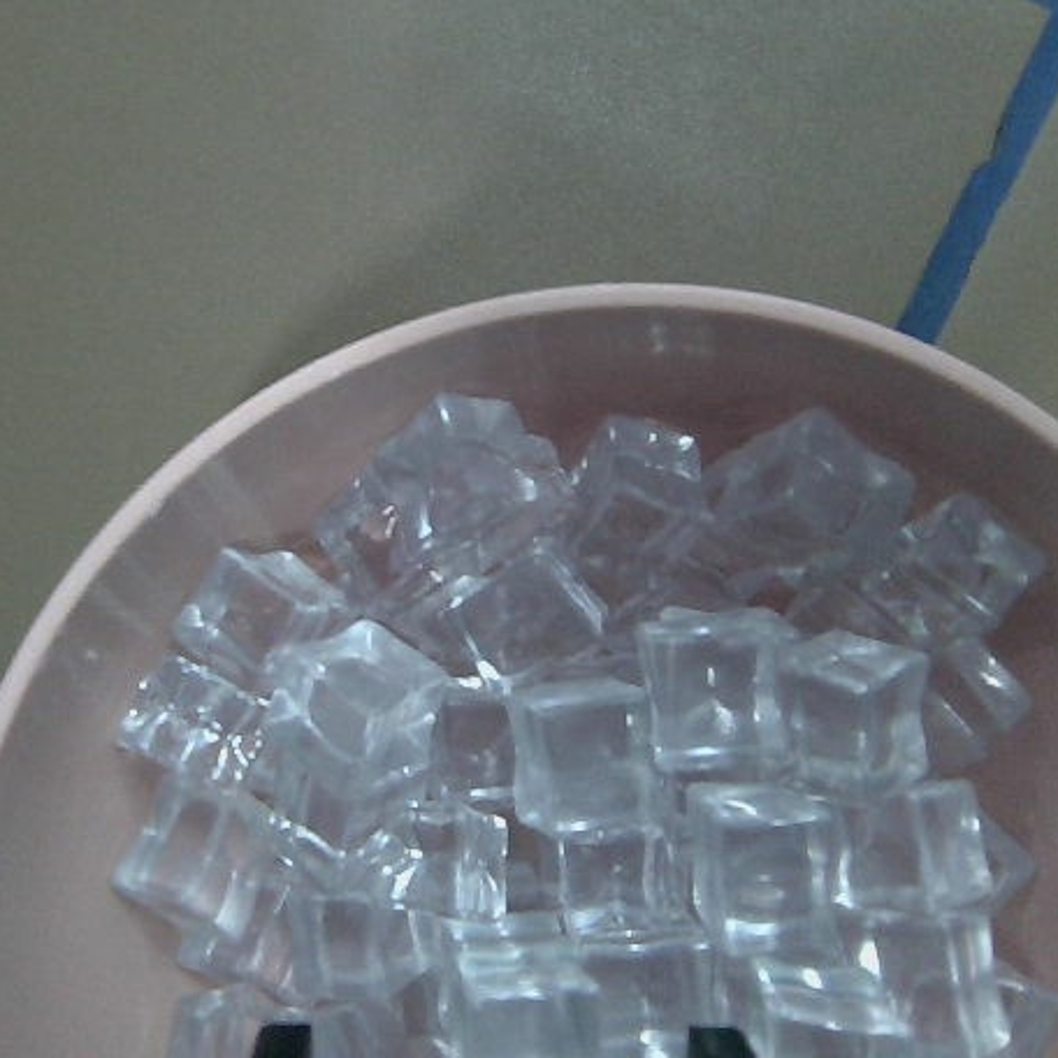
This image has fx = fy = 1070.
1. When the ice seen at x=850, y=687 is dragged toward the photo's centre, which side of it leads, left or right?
left
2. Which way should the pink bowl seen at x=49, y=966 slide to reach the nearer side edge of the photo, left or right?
left
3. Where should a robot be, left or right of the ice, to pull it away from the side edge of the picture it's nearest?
left
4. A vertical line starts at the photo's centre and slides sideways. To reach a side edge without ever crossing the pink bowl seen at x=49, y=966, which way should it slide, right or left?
right
